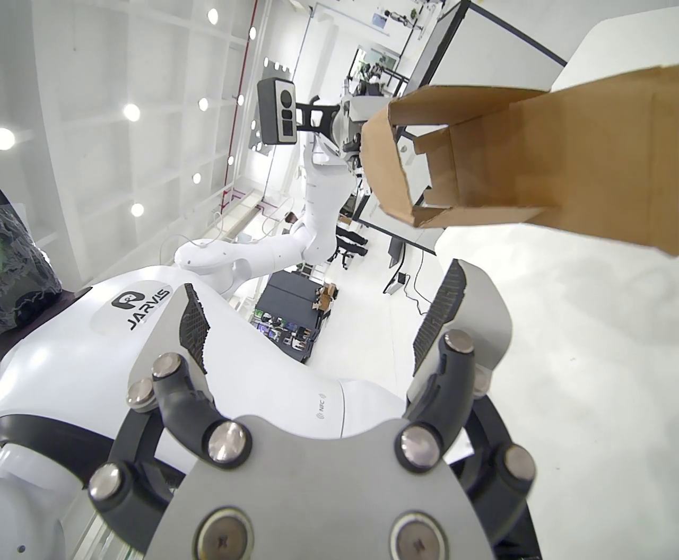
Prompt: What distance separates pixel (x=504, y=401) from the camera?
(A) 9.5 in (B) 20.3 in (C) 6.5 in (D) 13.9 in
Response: (D) 13.9 in

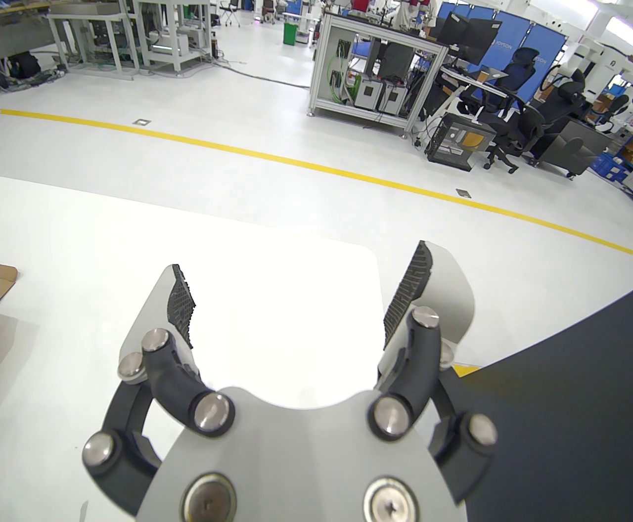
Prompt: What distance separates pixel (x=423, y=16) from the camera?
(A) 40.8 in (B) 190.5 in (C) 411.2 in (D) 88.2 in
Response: (D) 88.2 in

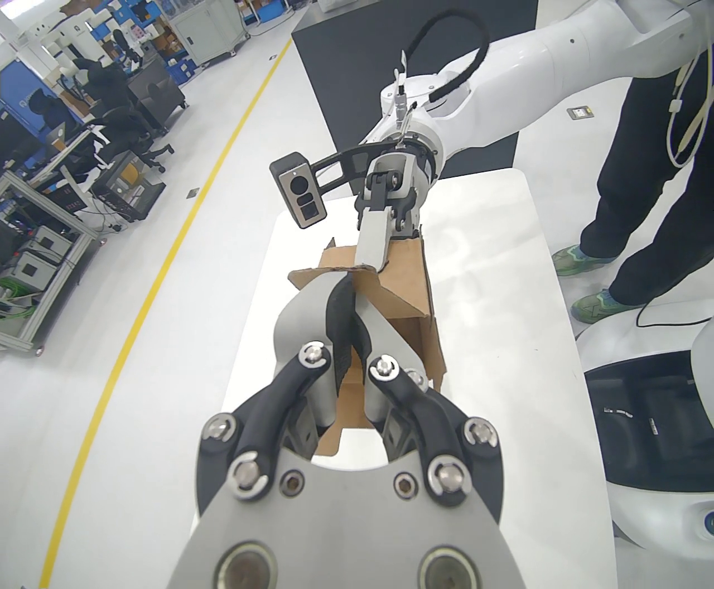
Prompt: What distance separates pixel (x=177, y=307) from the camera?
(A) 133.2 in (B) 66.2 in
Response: (B) 66.2 in

